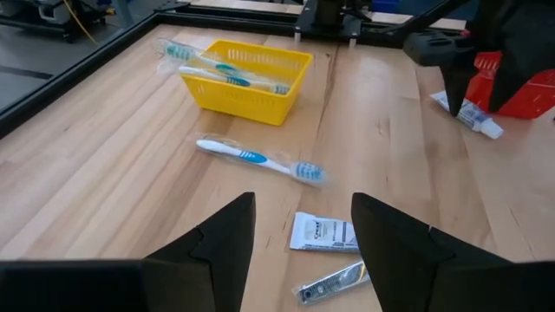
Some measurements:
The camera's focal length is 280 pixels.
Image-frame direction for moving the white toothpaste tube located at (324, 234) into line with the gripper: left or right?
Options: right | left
left
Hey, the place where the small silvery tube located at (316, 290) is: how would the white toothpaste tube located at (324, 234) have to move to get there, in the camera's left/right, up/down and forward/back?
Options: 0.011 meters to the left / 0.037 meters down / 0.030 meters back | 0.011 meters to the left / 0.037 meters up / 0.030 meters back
0.011 meters to the left / 0.037 meters down / 0.030 meters back
